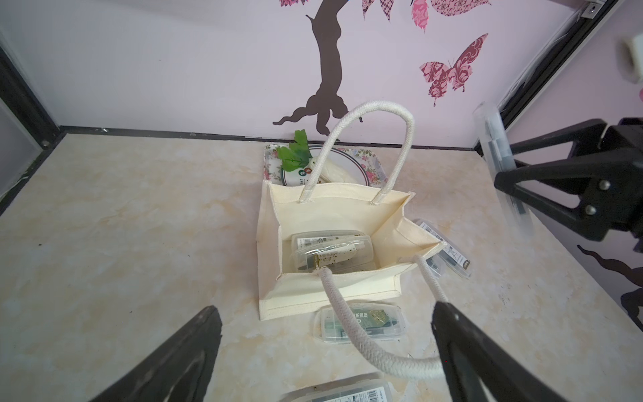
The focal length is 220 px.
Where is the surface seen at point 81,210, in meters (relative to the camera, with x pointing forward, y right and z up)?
(0.360, -0.389, -0.027)

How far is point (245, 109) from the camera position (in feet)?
1.788

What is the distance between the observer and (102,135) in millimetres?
463

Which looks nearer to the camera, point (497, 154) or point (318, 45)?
point (497, 154)

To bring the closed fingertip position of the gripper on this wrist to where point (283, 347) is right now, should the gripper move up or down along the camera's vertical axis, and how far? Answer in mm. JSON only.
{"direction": "down", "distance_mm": 147}

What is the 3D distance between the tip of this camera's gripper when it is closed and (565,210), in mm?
227

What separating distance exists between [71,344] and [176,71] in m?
0.443

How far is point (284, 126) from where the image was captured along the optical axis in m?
0.599

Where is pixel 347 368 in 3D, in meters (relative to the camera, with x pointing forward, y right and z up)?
(0.306, 0.031, -0.225)

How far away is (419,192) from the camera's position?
577 millimetres

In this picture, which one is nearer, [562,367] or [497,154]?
[497,154]

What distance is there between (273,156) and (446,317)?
1.604ft

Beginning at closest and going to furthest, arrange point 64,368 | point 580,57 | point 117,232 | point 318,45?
point 64,368
point 117,232
point 318,45
point 580,57

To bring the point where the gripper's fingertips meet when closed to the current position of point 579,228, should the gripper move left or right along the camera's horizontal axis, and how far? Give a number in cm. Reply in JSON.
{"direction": "right", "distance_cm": 20.9}

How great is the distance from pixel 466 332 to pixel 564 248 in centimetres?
75.3

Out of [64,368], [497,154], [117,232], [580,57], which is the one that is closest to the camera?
[497,154]

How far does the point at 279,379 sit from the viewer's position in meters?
0.284

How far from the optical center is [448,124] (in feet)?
2.452

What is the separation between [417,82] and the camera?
2.026 feet

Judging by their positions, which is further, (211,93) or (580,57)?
(580,57)

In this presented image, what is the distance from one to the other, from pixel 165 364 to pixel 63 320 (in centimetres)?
35.7

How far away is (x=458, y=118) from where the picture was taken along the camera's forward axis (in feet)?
2.422

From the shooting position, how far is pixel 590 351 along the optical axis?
1.327 feet

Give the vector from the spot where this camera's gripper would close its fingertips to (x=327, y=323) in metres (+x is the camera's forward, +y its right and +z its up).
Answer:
(0.235, 0.005, -0.130)

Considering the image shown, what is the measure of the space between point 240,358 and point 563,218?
0.371 metres

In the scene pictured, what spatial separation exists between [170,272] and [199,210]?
11.0cm

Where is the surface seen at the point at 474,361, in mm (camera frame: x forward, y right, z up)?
(71, 48, -50)
